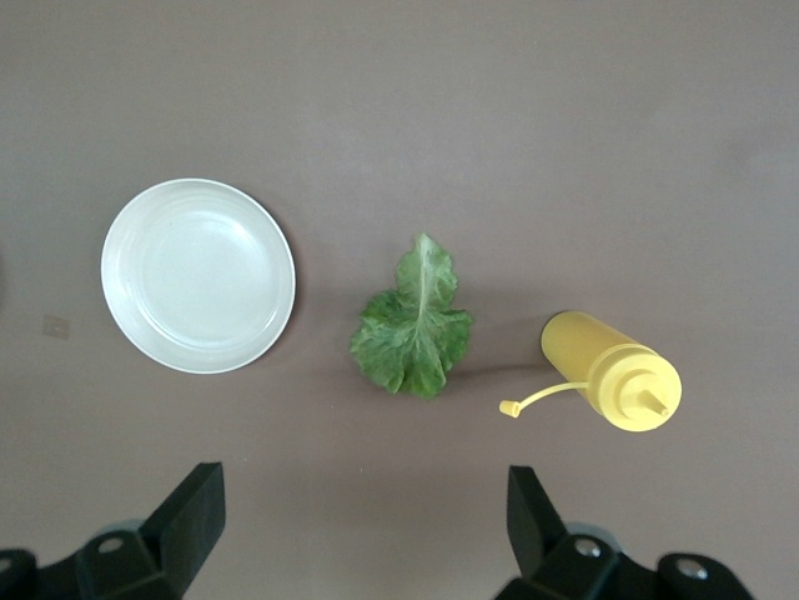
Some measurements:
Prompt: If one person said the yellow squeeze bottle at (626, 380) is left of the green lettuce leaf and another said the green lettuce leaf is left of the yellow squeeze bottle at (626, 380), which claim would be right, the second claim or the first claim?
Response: The second claim.

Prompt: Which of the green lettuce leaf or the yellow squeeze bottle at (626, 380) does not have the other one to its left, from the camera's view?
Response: The green lettuce leaf.

